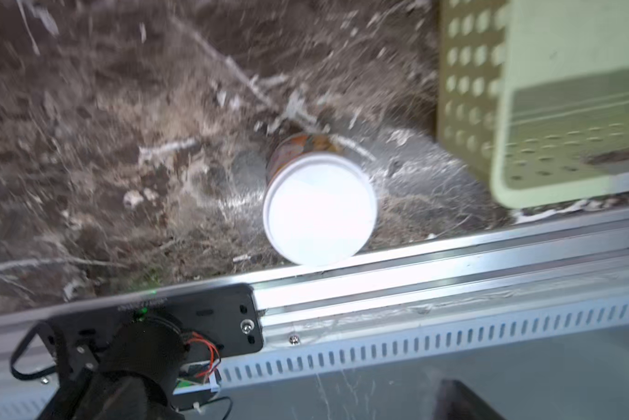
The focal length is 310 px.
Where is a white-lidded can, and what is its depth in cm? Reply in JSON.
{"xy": [321, 205], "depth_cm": 17.7}
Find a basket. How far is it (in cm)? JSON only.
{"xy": [592, 36], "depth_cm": 21.4}
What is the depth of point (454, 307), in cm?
30.5
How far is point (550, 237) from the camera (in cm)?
28.0
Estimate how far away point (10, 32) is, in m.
0.199
